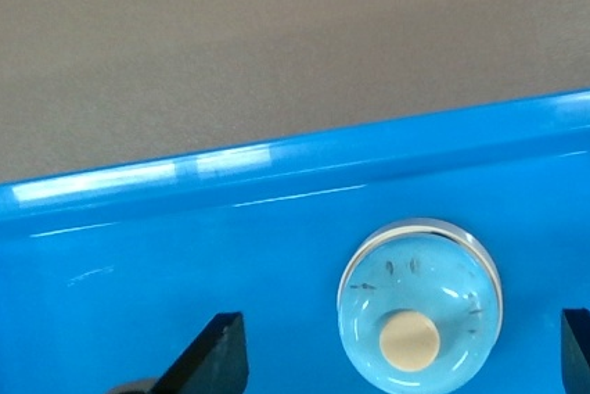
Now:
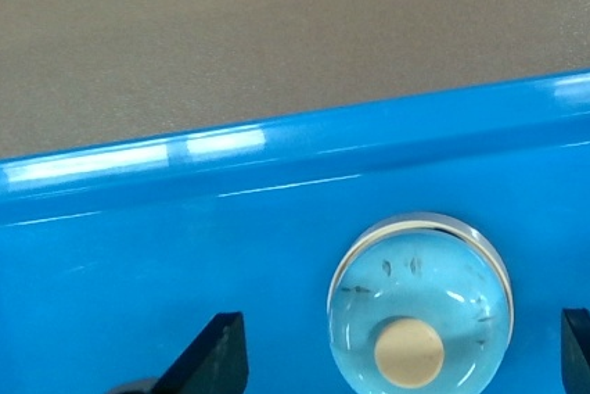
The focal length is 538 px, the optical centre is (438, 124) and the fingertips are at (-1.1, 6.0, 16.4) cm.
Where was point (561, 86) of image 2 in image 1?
[542, 107]
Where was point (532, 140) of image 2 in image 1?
[519, 153]
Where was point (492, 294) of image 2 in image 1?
[482, 290]
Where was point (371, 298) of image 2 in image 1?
[376, 294]
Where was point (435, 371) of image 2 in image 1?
[432, 357]
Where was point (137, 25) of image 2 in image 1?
[165, 53]
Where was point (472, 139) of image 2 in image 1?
[465, 153]
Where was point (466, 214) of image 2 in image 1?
[461, 219]
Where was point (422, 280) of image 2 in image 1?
[421, 278]
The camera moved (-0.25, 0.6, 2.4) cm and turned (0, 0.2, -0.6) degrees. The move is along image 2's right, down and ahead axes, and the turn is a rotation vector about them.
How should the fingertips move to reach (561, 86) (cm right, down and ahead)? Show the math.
Match in image 1: (542, 107)
Lens distortion: small
With the camera's turn undone = (542, 107) rotated by (0, -0.2, 0.6) degrees = (540, 108)
Shift in y = 108 - 86 = 22 px
Pixels from centre = 108 - 124 = -16 px
Depth = (focal length * move down - pixels from centre * move ahead) / shift = (538 * 0.6 - (-16) * 2.4) / 22 = (322.8 - (-38.4)) / 22 = 361.2 / 22 = 16.4 cm
Right of the camera = (x - centre x) * depth / focal length = (561 - 438) * 16.4 / 538 = 3.7 cm
Down from the camera = (y - centre y) * depth / focal length = (86 - 124) * 16.4 / 538 = -1.2 cm
From the fingertips = (right, down, depth) - fingertips = (3.7, -1.2, 16.4) - (-1.1, 6.0, 16.4) = (4.8, -7.2, 0.0) cm
Between the fingers? no
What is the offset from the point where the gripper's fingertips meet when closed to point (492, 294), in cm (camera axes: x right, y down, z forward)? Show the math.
Match in image 1: (482, 290)
Lens distortion: small
With the camera's turn undone = (482, 290) rotated by (0, -0.2, 0.6) degrees = (478, 290)
Shift in x = 478 - 492 = -14 px
Pixels from centre = 478 - 438 = 40 px
Depth = (focal length * move right - pixels from centre * move ahead) / shift = (538 * (-0.25) - 40 * 2.4) / (-14) = (-134.5 - 96) / (-14) = -230.5 / (-14) = 16.5 cm
Right of the camera = (x - centre x) * depth / focal length = (492 - 438) * 16.5 / 538 = 1.7 cm
Down from the camera = (y - centre y) * depth / focal length = (294 - 124) * 16.5 / 538 = 5.2 cm
From the fingertips = (right, down, depth) - fingertips = (1.7, 5.2, 16.5) - (-1.1, 6.0, 16.4) = (2.8, -0.8, 0.1) cm
Between the fingers? maybe
